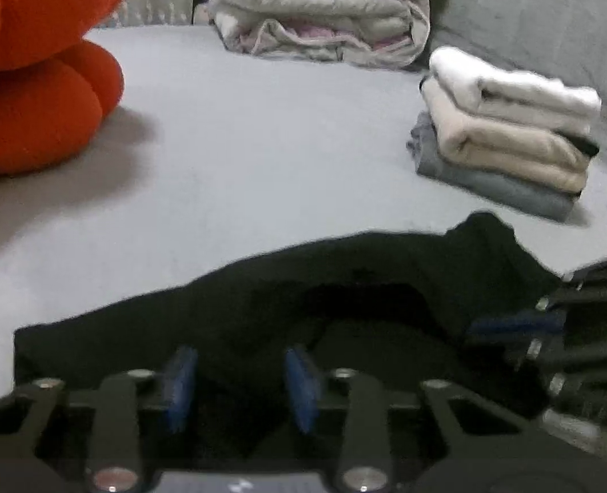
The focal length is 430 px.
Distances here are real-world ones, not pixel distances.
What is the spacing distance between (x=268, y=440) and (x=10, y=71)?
32.8 centimetres

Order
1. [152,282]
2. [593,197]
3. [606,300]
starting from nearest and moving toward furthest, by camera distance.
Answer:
1. [606,300]
2. [152,282]
3. [593,197]

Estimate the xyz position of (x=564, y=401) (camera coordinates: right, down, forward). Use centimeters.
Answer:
(12.0, 6.7, 15.9)

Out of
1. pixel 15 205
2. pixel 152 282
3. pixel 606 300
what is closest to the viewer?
pixel 606 300

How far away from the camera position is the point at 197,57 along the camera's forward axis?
0.764 meters

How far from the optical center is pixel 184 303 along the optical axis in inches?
7.34

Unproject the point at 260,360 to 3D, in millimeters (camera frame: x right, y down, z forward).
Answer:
(-18, 49, 180)

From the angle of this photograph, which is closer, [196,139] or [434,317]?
[434,317]

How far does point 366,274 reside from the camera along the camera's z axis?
0.235m

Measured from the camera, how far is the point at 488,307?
0.801ft

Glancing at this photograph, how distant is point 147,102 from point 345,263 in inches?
15.47

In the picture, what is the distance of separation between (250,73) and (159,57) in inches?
7.53

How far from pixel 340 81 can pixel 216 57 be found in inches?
9.88

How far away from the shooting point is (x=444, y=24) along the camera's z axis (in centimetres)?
98.7

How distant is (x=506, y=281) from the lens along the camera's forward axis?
0.268m

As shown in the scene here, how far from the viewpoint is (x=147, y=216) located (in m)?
0.292

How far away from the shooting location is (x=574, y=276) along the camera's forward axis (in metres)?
0.220

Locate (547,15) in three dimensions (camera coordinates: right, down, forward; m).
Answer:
(0.560, -0.501, 0.741)

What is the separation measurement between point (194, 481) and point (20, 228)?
26.7 cm

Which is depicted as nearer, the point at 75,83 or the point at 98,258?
the point at 98,258

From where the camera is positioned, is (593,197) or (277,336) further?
(593,197)

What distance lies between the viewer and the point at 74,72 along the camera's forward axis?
0.329 meters

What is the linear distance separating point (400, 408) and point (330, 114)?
51.8 centimetres
